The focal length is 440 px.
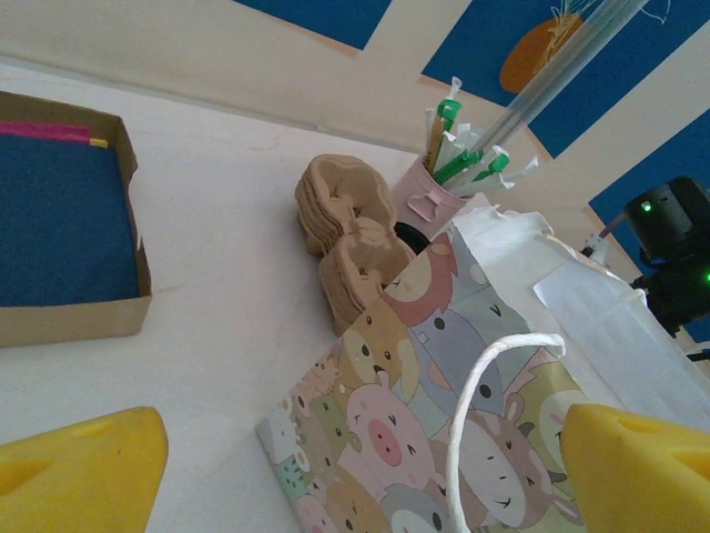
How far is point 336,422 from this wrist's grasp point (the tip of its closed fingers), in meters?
0.189

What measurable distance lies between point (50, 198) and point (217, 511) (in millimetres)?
290

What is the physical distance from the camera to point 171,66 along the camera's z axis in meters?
0.564

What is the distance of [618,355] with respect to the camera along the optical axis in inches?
10.43

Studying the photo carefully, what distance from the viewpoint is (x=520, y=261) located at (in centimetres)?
27.8

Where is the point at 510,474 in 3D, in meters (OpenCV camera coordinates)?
(0.067, 0.090, 0.186)

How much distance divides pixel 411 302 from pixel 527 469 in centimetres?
8.7

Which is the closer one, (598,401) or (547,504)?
(547,504)

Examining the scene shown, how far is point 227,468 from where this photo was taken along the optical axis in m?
0.337

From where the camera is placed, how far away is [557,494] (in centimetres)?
17.3

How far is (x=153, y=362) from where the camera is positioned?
0.355 meters

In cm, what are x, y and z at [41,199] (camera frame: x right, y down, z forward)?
(-26.4, -5.6, 36.3)

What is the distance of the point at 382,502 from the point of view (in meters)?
0.250

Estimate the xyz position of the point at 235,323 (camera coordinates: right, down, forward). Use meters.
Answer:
(-0.114, 0.055, 0.415)

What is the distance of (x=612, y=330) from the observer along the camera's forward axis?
0.264 m

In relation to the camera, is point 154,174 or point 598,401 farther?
point 154,174

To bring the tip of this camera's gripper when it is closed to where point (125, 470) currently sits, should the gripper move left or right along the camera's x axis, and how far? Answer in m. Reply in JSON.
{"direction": "left", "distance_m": 0.044}

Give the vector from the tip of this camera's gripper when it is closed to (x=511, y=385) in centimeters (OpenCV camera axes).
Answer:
(6.4, 1.6, 9.0)

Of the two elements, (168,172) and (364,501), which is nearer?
(364,501)

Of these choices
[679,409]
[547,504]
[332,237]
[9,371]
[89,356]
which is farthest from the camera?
[332,237]

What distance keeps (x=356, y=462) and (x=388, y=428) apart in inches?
1.69

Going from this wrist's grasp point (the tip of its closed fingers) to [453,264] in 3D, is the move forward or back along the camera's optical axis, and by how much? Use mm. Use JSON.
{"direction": "forward", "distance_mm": 104}

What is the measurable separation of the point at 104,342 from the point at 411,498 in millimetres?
262

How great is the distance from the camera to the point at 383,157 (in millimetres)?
758

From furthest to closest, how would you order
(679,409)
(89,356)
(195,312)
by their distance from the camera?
(195,312)
(89,356)
(679,409)

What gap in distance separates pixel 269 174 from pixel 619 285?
1.422 ft

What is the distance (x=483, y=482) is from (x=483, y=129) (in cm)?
84.1
